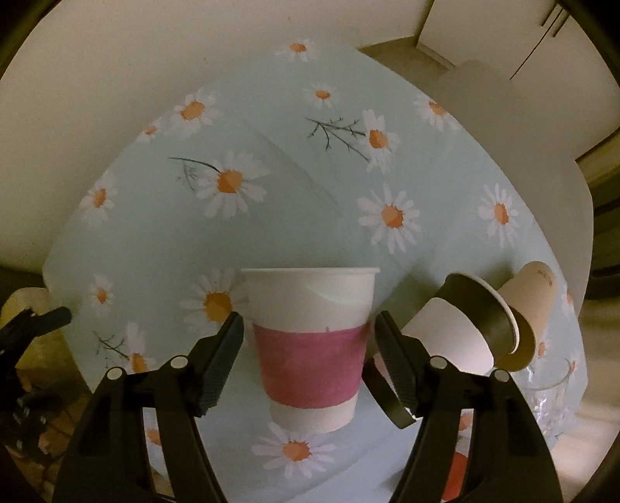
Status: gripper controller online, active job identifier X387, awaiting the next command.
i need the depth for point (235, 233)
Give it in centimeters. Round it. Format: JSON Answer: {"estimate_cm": 17}
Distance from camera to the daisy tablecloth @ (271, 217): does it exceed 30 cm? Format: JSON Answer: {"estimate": false}
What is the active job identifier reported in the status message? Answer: X387
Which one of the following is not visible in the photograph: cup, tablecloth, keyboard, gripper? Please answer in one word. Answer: Keyboard
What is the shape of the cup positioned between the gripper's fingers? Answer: The cup is a tapered cylinder that is wider at the rim than at the base.
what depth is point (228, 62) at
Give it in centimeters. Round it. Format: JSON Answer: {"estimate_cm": 21}
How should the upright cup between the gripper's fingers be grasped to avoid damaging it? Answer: Gently, around its sides.
